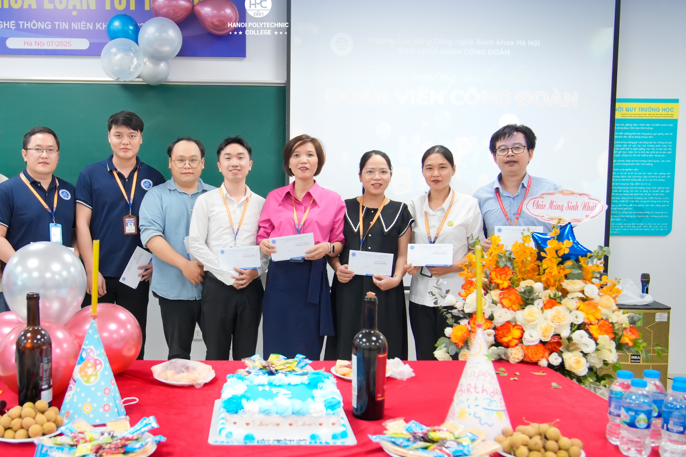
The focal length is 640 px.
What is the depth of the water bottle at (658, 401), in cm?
146.1
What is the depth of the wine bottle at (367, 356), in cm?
149.0
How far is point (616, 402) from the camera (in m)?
1.325
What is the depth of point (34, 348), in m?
1.577
